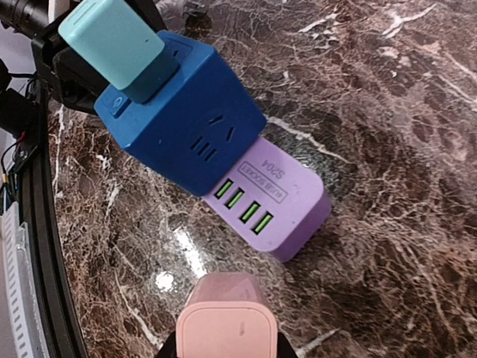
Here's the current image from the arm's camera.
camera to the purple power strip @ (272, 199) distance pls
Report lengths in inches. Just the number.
6
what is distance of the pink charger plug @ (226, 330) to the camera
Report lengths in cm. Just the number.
7
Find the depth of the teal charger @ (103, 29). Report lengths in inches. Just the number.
3
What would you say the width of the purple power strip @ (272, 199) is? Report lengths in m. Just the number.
0.06
